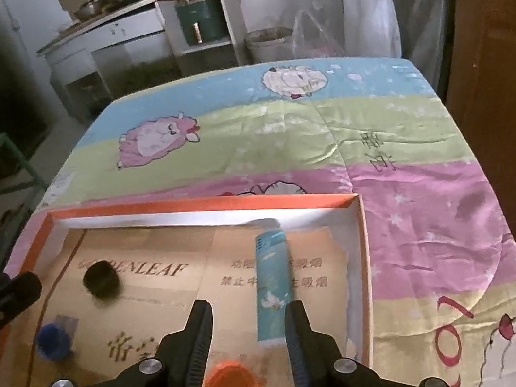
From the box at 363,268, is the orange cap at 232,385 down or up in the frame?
Down.
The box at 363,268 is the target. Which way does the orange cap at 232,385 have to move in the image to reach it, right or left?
Right.
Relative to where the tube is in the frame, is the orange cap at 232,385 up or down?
Down.
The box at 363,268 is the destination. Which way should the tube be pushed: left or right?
Right.
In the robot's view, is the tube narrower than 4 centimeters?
Yes.
